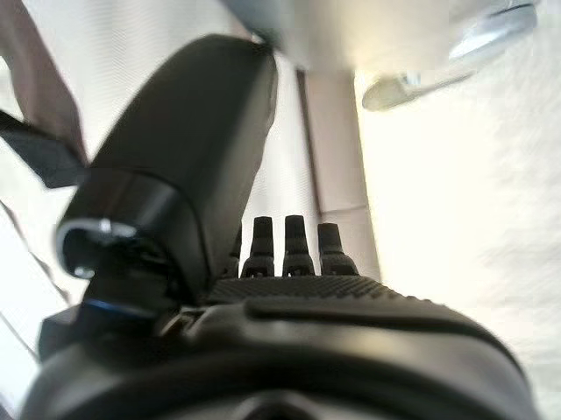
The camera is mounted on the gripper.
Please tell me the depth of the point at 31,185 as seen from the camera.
about 18.0 in

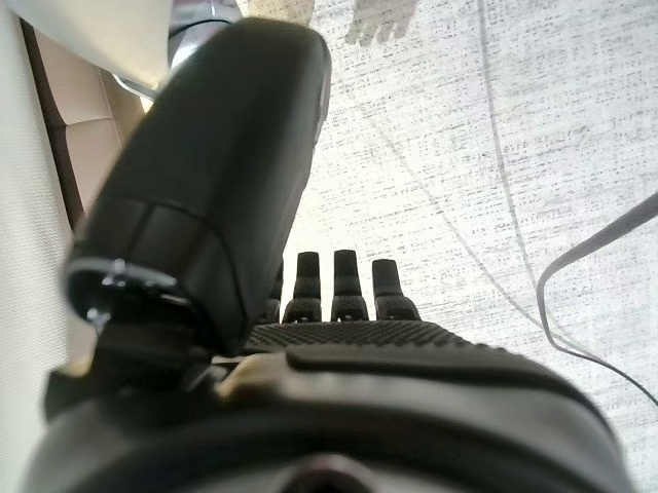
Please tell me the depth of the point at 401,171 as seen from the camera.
about 22.5 in

